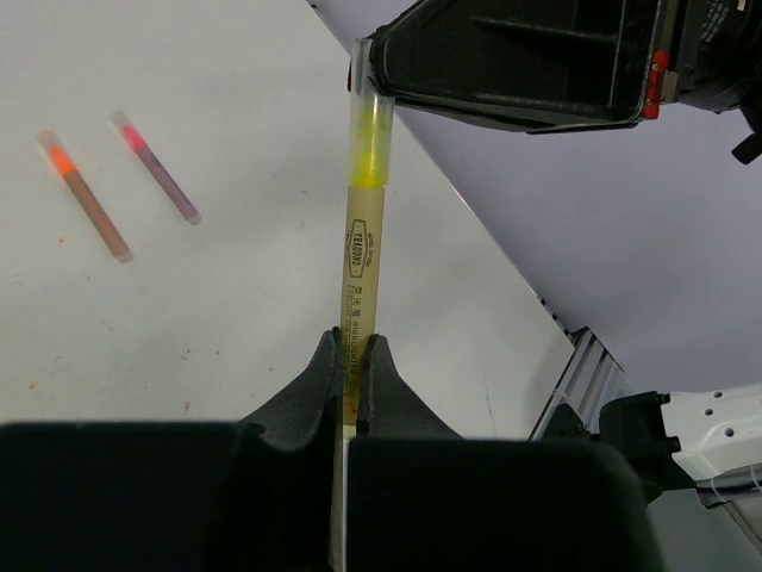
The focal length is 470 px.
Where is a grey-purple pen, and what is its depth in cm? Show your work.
Location: (125, 128)
Edges: (113, 112), (198, 222)
Size in pixels = √((198 − 113)² + (222 − 112)²) = 139 px
Real size ≈ 12.6 cm
Depth = focal length × real size ÷ size in pixels = 470 × 12.6 ÷ 139 = 42.6 cm
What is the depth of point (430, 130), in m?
0.741
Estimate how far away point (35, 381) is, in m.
0.287
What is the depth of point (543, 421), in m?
0.564
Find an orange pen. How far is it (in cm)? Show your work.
Location: (51, 145)
Edges: (41, 131), (128, 261)
Size in pixels = √((128 − 41)² + (261 − 131)²) = 156 px
Real size ≈ 12.7 cm
Depth = focal length × real size ÷ size in pixels = 470 × 12.7 ÷ 156 = 38.3 cm
